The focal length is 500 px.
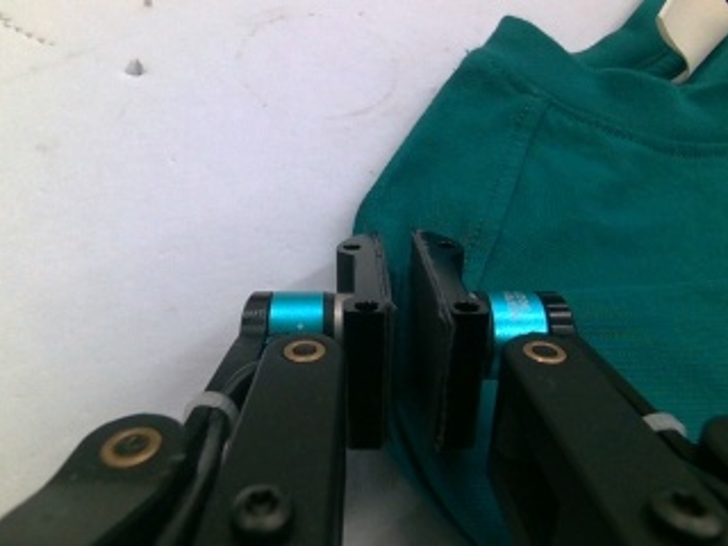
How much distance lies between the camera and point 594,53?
0.539 feet

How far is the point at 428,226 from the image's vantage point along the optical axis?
0.11 metres

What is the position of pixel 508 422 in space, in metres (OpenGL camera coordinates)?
(0.021, -0.022, -0.073)

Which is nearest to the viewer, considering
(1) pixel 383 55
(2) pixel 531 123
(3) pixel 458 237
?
(3) pixel 458 237

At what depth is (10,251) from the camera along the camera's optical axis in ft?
0.36

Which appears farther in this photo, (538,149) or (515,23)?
(515,23)

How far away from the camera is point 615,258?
0.11 metres

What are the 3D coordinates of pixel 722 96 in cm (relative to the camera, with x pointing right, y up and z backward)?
(11.1, 5.5, -15.5)

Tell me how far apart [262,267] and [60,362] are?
0.05 meters

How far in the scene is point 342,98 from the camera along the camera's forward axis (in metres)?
0.15

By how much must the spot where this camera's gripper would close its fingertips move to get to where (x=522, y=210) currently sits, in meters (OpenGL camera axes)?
(0.029, 0.022, -0.001)

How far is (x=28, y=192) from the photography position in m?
0.12

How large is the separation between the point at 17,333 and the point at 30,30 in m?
0.10

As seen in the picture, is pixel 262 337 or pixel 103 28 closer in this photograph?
pixel 262 337

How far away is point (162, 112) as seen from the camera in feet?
0.45

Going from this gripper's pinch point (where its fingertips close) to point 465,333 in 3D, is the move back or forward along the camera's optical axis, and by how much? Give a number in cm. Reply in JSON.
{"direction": "back", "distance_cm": 3.5}

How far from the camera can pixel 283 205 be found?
125 mm

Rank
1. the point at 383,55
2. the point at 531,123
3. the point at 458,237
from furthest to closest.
the point at 383,55 → the point at 531,123 → the point at 458,237

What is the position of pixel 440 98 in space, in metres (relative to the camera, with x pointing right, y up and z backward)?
(0.021, 0.048, -0.136)

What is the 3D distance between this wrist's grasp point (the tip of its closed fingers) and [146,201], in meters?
0.07

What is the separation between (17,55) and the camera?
14.0 cm

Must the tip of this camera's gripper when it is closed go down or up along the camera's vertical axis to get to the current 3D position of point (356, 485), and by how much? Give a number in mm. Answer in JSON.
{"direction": "down", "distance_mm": 30}

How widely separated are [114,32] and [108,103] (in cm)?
3.1

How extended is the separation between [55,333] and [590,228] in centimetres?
11.9

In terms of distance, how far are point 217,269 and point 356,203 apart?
0.04 metres

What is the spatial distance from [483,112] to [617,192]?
0.04 m

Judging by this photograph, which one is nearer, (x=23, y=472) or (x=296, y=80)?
(x=23, y=472)
